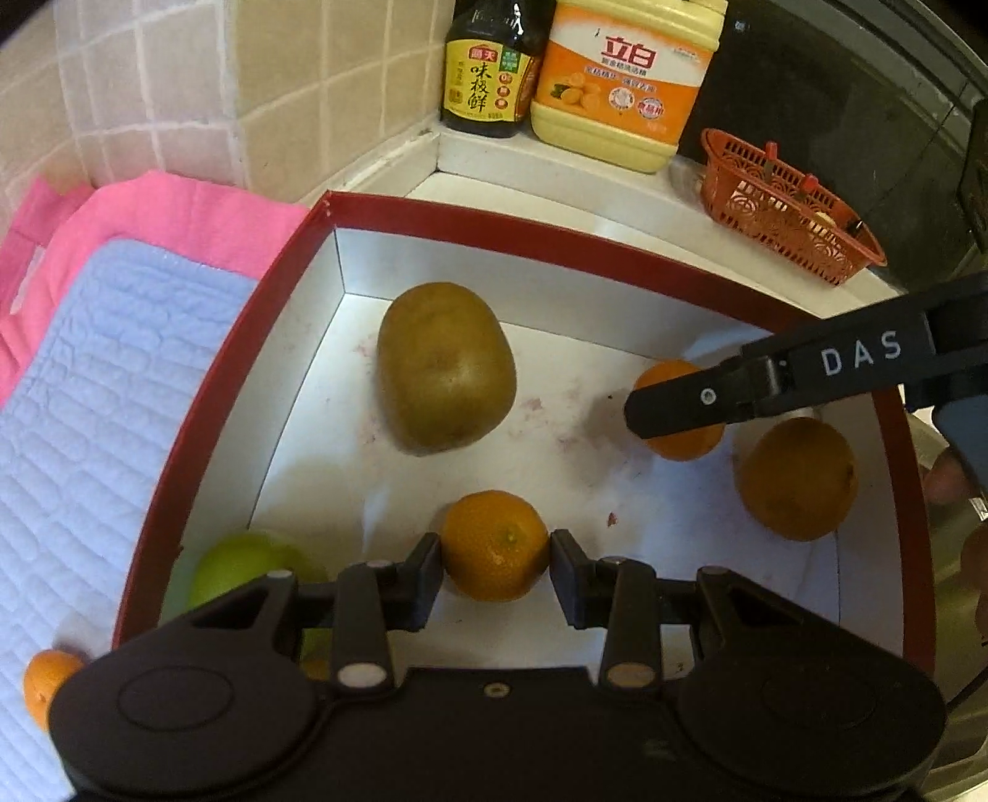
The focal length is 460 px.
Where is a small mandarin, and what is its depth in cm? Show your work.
Location: (494, 543)
Edges: (494, 490), (494, 602)
Size in pixels = 602 - 490 = 112 px
Physical size: about 3.5 cm
Depth = focal length * physical size / size in pixels = 460 * 3.5 / 112 = 14.4 cm
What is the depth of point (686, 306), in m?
0.198
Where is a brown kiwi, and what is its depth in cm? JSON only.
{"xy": [445, 367], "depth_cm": 16.1}
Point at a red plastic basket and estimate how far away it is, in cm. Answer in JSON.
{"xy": [785, 210], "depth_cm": 30.7}
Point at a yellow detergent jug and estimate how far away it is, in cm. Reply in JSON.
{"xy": [624, 81], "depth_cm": 29.9}
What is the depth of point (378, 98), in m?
0.272
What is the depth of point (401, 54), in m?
0.261
